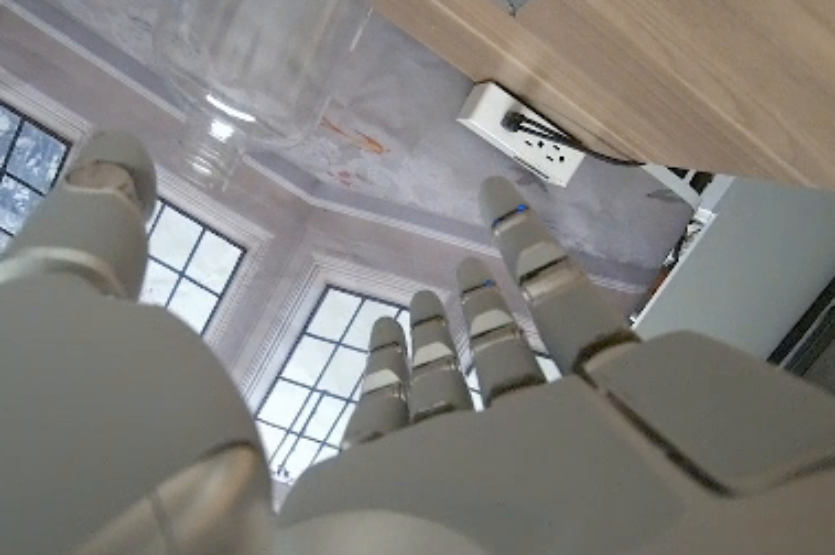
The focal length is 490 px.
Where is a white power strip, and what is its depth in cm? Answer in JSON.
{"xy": [529, 144], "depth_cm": 56.0}
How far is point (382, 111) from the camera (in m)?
0.61
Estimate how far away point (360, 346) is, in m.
0.69
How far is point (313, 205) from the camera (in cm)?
63.3
